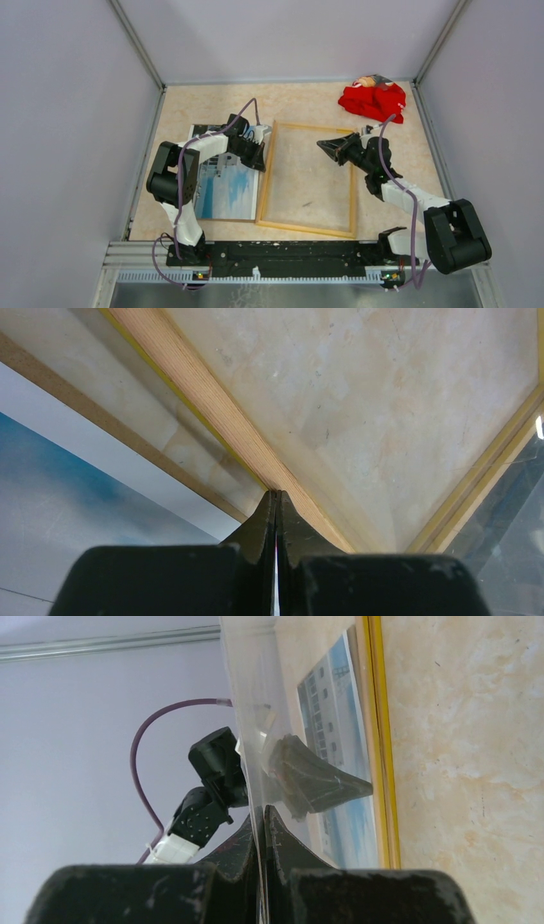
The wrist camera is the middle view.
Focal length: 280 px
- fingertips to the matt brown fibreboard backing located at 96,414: 9 centimetres
